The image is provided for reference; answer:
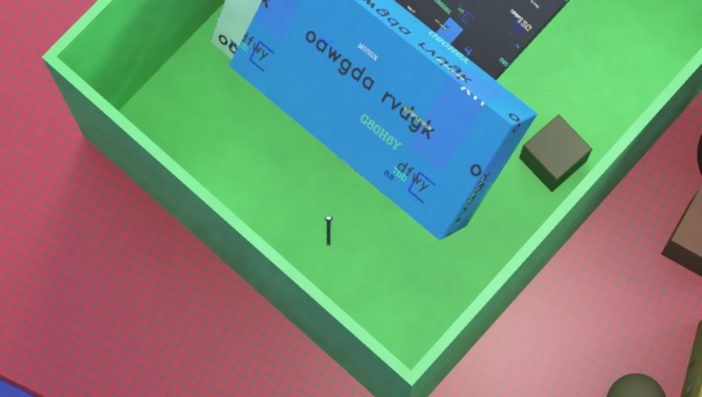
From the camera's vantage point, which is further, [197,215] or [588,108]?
[588,108]

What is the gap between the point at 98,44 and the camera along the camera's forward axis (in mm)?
1123

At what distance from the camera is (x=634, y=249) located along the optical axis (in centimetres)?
122.3

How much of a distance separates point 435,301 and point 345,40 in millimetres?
220

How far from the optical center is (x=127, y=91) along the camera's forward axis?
1.232 m

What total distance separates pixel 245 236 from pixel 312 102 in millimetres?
104

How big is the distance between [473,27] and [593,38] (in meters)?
0.182

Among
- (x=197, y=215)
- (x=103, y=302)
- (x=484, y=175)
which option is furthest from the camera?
(x=103, y=302)

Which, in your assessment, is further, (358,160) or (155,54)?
(155,54)

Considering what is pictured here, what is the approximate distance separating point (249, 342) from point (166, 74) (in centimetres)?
20.0

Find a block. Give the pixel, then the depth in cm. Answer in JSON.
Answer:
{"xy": [555, 153], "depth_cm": 120.3}

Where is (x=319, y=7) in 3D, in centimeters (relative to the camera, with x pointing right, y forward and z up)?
(-1.9, 108.4, 11.6)

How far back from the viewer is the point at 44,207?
1.232 meters

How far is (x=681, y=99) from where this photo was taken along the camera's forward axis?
1.157 metres

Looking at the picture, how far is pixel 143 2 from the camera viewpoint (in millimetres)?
1135

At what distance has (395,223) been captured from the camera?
1226 millimetres

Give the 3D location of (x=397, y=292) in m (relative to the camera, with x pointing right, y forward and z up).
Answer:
(0.032, 1.214, -0.064)

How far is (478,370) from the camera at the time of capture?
3.947 feet
